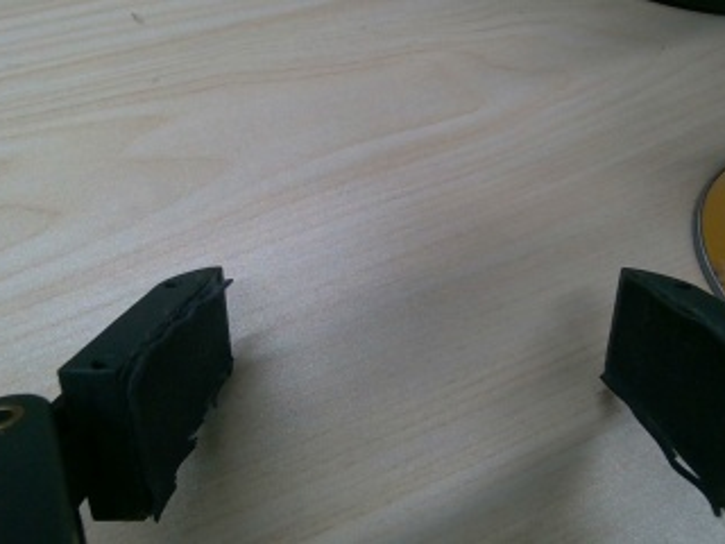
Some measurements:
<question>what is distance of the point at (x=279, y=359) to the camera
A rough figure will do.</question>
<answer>Around 0.11 m</answer>
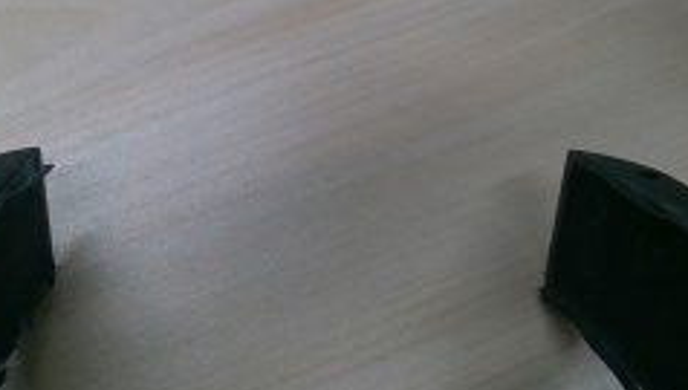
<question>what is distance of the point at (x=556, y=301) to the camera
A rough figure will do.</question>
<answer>Around 0.11 m</answer>
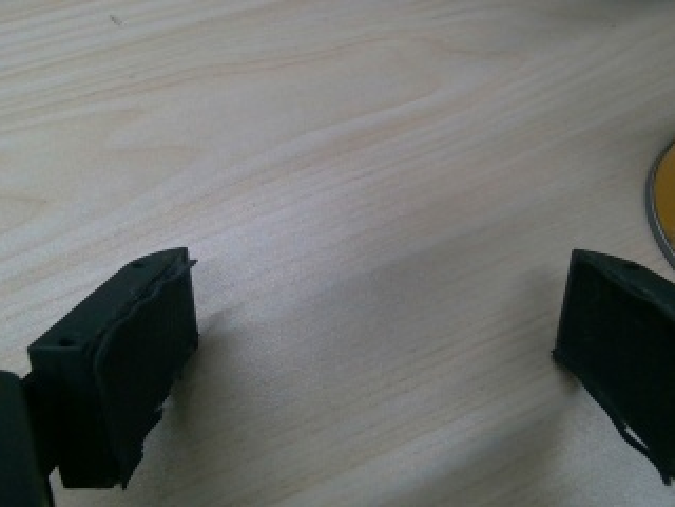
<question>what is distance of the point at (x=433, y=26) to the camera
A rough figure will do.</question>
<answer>Around 0.16 m</answer>
